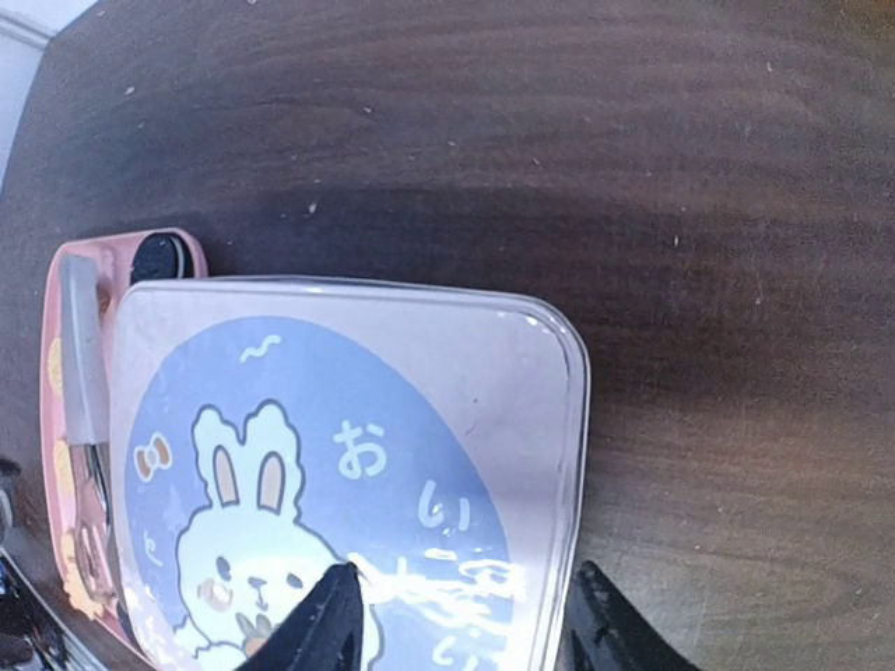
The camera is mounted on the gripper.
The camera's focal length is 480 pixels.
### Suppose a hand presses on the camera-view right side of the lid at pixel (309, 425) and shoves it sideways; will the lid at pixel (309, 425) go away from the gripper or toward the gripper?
away from the gripper

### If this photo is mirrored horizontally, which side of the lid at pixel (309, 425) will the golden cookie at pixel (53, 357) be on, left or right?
right

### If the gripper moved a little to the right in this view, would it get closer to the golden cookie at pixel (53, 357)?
no

